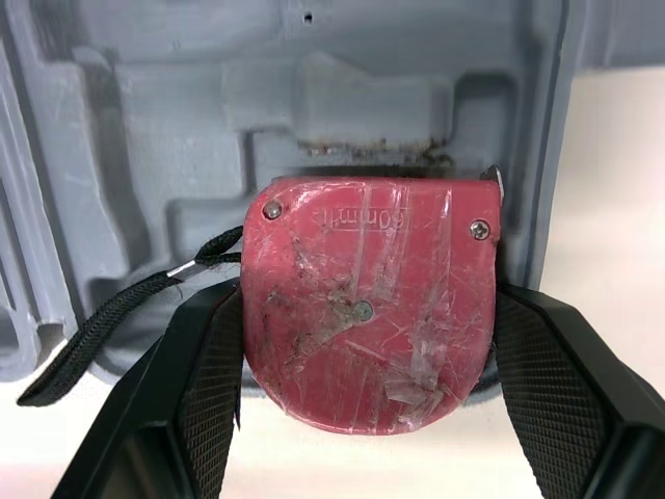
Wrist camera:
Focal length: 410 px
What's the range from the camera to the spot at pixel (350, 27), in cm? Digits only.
9

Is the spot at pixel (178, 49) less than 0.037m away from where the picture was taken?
no

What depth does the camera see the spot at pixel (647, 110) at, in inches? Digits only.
4

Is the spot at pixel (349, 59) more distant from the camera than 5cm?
yes

